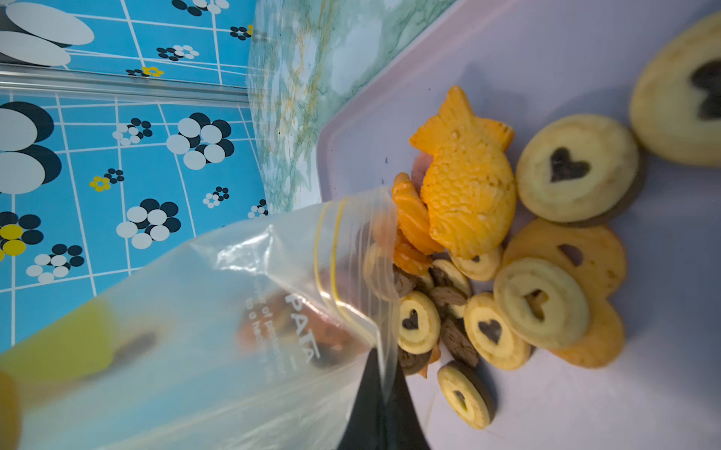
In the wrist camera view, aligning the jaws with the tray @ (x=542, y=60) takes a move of 60 millimeters to the right and 96 millimeters up.
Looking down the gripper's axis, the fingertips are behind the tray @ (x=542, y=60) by 44 millimeters.
